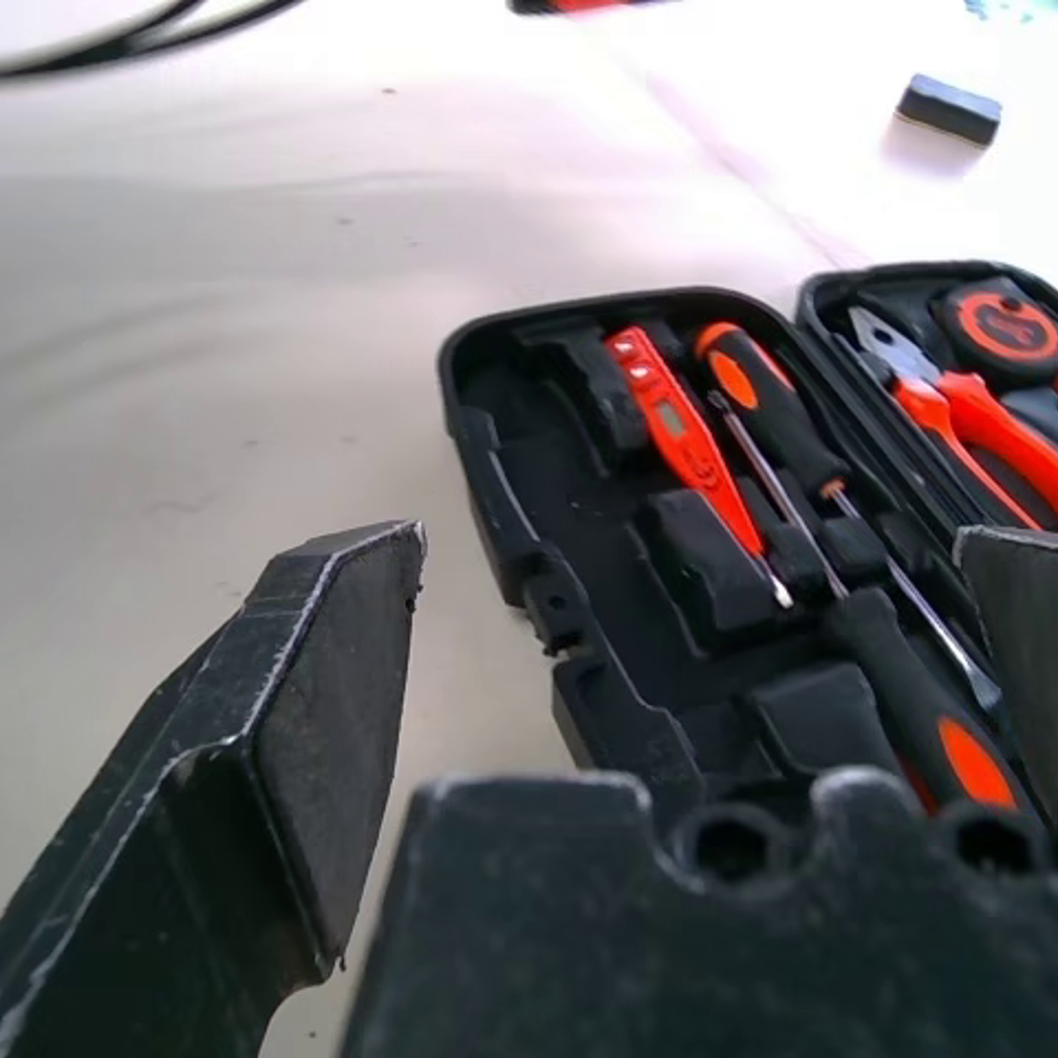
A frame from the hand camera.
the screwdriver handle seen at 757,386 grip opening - 21 mm
